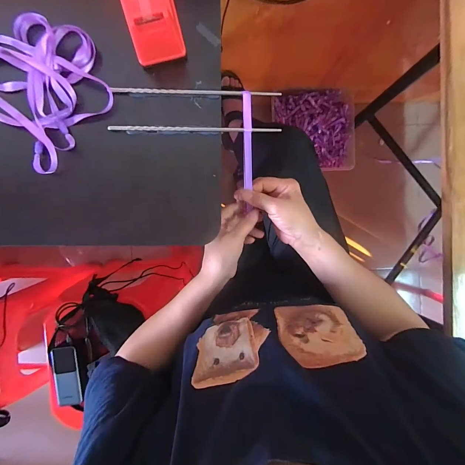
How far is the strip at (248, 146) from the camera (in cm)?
37.5
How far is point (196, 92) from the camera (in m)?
0.343
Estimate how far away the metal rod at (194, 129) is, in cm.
34.8
